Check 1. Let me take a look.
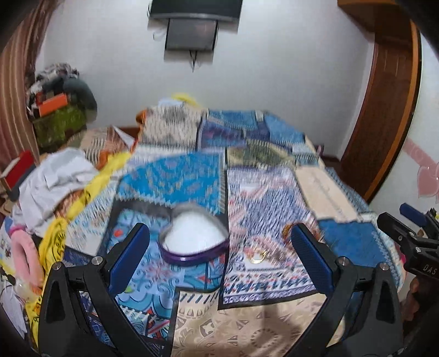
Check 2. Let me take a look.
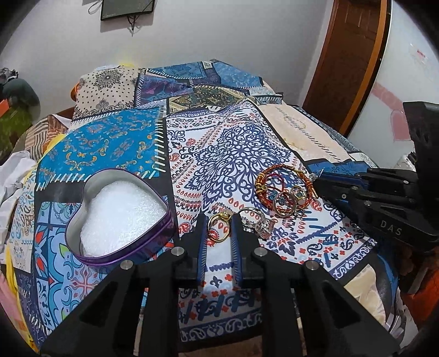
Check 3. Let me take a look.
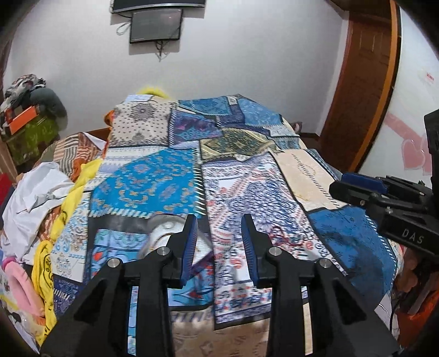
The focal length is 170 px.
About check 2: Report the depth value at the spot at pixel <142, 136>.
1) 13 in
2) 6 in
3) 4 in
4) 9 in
4
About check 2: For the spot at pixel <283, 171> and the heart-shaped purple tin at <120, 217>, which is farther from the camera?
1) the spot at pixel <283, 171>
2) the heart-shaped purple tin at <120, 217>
1
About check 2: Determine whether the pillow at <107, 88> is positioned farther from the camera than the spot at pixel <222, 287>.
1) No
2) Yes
2
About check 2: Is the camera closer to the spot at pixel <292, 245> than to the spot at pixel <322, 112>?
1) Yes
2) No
1
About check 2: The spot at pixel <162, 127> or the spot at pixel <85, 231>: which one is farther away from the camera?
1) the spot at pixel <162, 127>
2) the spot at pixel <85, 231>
1
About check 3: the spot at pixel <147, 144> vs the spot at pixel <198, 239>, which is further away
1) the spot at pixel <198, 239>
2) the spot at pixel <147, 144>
2
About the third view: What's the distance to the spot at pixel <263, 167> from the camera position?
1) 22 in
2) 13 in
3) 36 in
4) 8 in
2
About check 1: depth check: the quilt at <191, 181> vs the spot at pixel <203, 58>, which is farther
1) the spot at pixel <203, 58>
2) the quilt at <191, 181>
1
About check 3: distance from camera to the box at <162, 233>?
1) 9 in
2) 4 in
1
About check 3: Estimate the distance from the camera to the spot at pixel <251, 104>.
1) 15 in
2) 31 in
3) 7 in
2
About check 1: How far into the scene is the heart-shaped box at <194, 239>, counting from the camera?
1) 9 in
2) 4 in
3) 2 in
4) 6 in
1
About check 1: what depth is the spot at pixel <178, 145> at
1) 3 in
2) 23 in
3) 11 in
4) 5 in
2
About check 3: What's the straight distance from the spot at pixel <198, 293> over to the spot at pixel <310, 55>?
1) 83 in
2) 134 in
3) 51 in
1
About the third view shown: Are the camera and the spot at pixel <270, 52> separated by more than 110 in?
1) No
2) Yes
1
